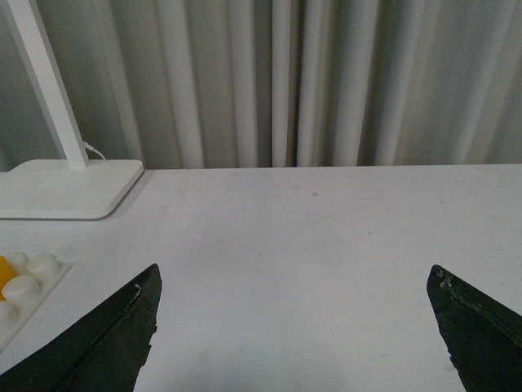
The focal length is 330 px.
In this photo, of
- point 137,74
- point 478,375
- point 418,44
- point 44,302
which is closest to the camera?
point 478,375

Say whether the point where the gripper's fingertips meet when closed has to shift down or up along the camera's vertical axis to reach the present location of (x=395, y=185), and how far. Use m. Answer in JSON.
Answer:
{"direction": "up", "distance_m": 0.046}

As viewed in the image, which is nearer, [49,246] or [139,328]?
[139,328]

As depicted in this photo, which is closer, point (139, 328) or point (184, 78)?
point (139, 328)

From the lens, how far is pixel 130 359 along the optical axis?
8.1 cm

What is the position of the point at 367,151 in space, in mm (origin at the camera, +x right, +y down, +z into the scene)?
(200, -91, 611)

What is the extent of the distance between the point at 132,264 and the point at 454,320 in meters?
0.34

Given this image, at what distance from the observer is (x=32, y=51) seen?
44.1 cm

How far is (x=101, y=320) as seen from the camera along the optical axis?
0.07 metres

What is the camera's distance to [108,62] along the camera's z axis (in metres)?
0.52

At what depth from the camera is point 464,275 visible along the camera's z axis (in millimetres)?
340

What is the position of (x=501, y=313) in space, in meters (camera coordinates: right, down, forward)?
(0.057, 0.027, 0.076)

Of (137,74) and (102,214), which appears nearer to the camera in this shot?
(102,214)

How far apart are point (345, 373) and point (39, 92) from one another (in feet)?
1.89

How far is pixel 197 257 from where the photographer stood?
14.79 inches

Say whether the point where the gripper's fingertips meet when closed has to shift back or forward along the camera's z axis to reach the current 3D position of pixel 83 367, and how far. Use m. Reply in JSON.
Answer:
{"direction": "back", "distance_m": 0.038}

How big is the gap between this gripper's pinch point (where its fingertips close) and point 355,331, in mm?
218

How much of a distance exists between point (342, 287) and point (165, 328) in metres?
0.17

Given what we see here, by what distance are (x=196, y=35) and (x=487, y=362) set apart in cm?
55.7

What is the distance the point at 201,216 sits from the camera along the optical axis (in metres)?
0.45

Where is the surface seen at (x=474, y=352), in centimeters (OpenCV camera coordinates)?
(5.3, 3.8, 8.0)

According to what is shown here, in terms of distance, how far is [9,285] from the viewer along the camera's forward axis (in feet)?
1.02

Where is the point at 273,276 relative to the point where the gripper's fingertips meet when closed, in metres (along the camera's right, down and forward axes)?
(0.005, 0.059, 0.245)

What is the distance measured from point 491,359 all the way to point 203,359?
9.10 inches

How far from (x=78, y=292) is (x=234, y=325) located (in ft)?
0.56

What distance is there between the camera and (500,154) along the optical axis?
2.004 ft

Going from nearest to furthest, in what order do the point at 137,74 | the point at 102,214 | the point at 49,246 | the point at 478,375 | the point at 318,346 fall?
the point at 478,375
the point at 318,346
the point at 49,246
the point at 102,214
the point at 137,74
